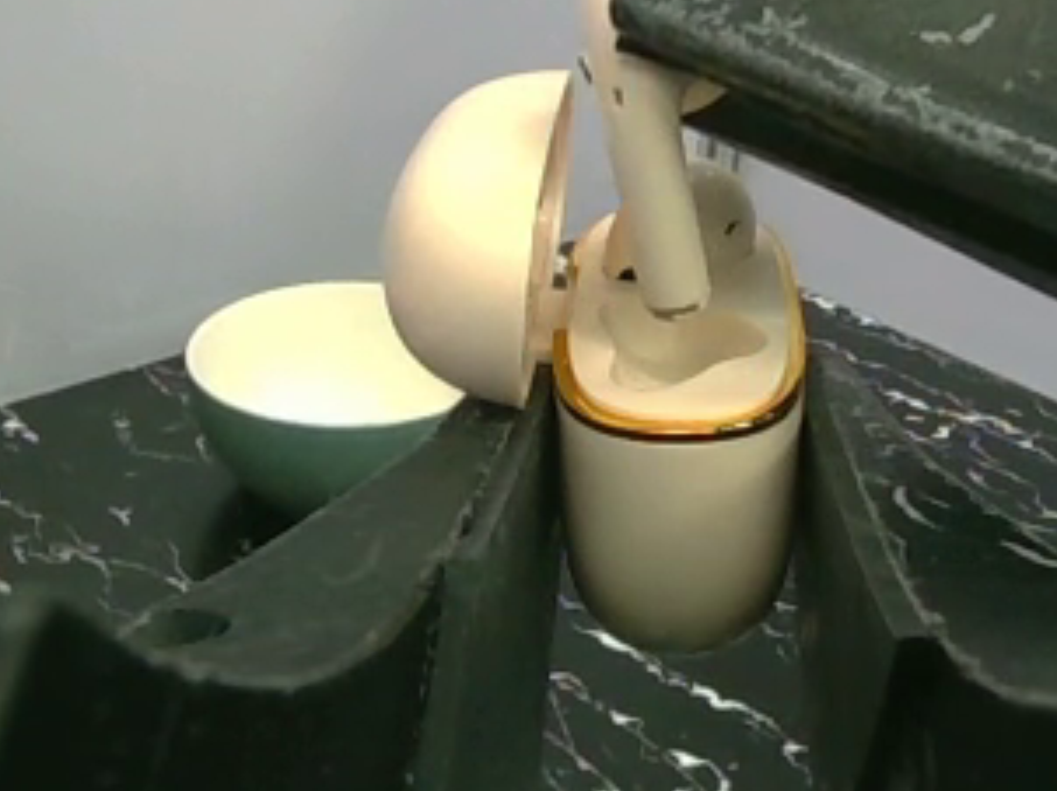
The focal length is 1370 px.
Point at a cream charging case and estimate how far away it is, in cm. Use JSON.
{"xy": [680, 414], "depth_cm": 11.3}
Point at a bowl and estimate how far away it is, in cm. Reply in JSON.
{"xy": [309, 390], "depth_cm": 71.4}
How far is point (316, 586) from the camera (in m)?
0.082
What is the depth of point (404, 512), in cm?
9.7
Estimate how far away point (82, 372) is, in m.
0.767
